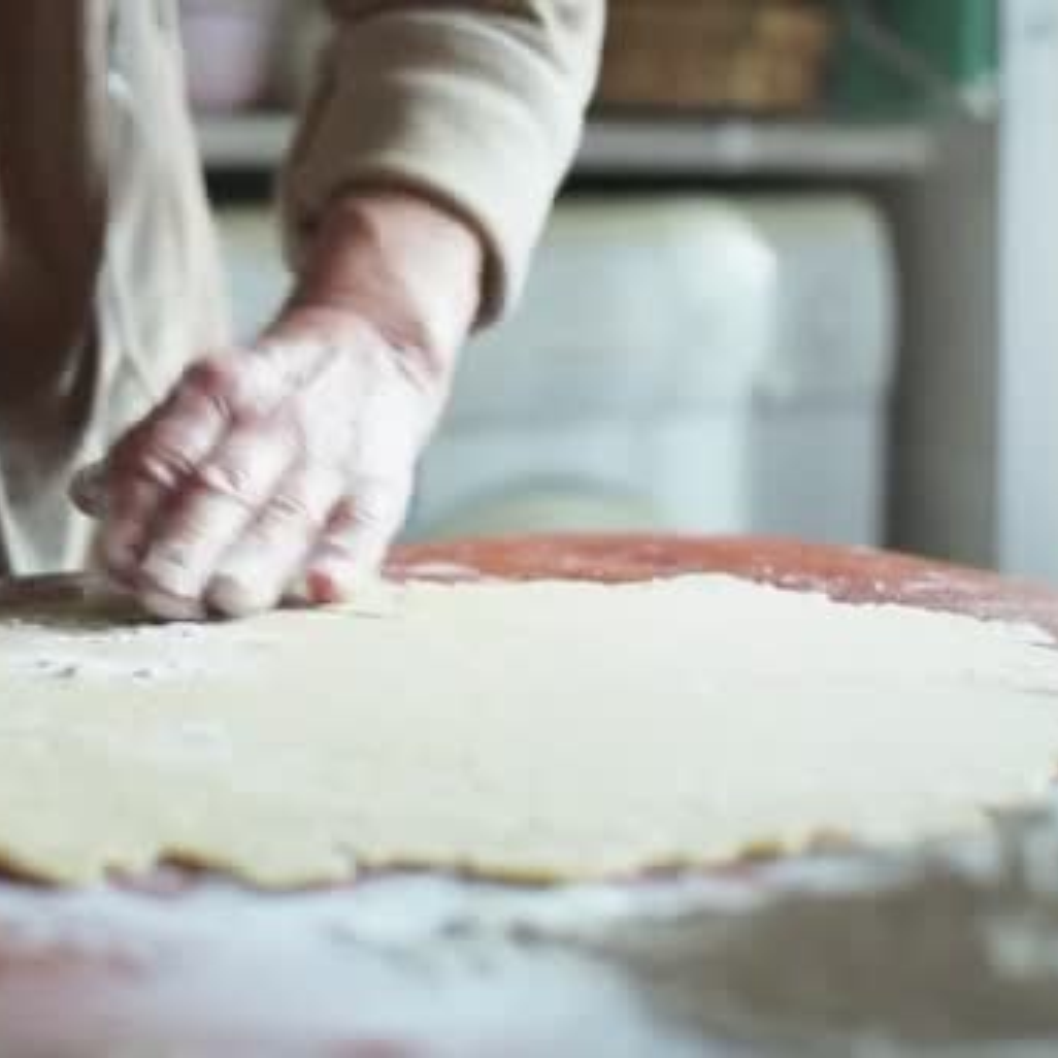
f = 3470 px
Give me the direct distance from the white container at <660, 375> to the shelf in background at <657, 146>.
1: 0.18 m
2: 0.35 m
1
